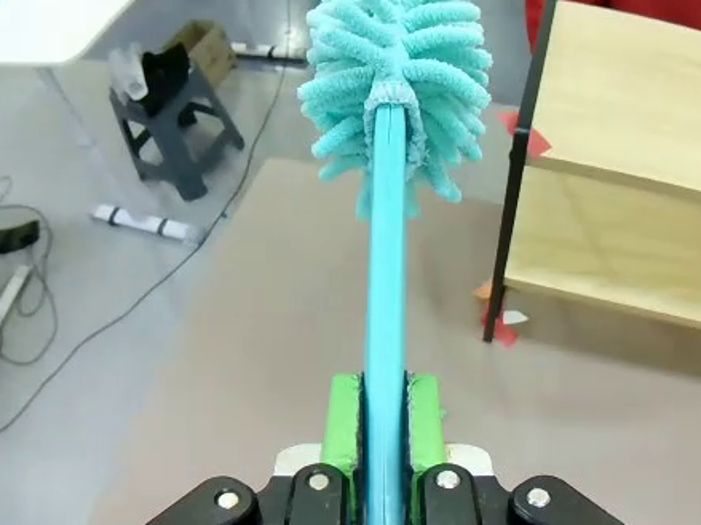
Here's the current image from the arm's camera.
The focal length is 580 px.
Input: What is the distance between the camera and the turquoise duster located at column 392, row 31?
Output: It's roughly 165 mm from the lens.
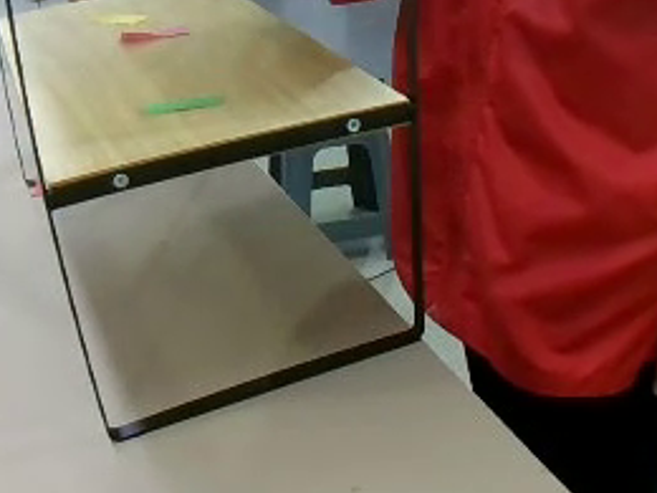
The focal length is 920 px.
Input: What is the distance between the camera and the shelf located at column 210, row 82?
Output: It's roughly 555 mm from the lens.
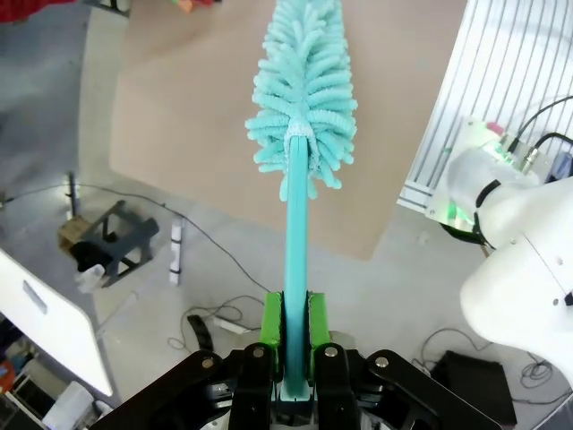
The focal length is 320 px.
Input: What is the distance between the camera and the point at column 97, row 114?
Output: It's roughly 1605 mm from the lens.
